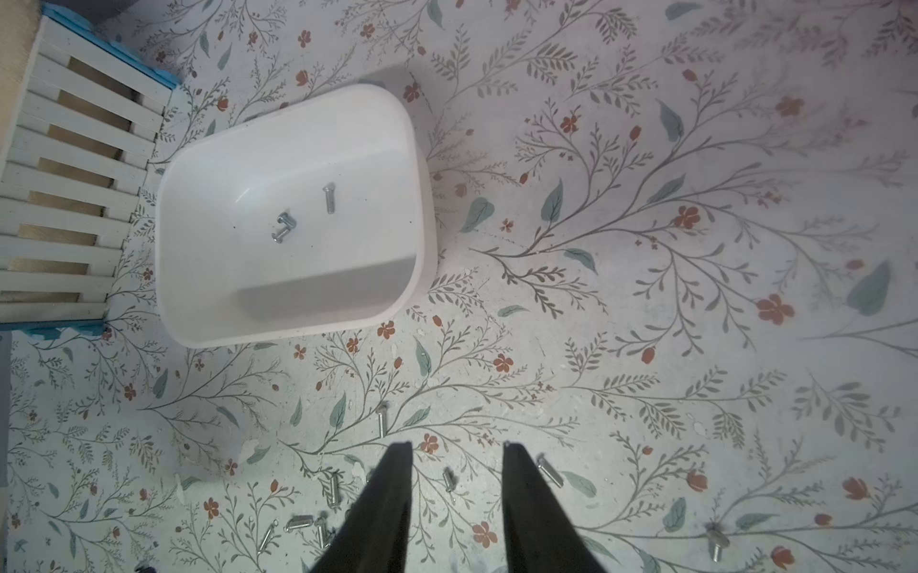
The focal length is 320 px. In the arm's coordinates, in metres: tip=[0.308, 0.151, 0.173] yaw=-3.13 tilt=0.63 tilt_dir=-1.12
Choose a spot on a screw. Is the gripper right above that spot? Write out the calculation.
Screw: pixel (298, 522)
Where the gripper would land: (518, 373)
Gap right in the picture: about -0.199 m
Gap up in the picture: about -0.135 m
Picture right, in the arm's axes = (cos(yaw), sin(yaw)) = (cos(-3.13), sin(-3.13)) = (-1.000, -0.012)
Picture up, in the arm's axes = (-sin(yaw), cos(yaw)) = (0.012, -1.000)
Move = gap right * picture right + gap up * picture up = -0.199 * (-1.000, -0.012) + (-0.135) * (0.012, -1.000) = (0.197, 0.137) m
Goal = tip + move = (0.308, 0.151) + (0.197, 0.137) = (0.505, 0.288) m
Length of the move = sqrt(0.197^2 + 0.137^2) = 0.240 m
Lined up (within 0.02 m)? 0.240 >= 0.02, so no
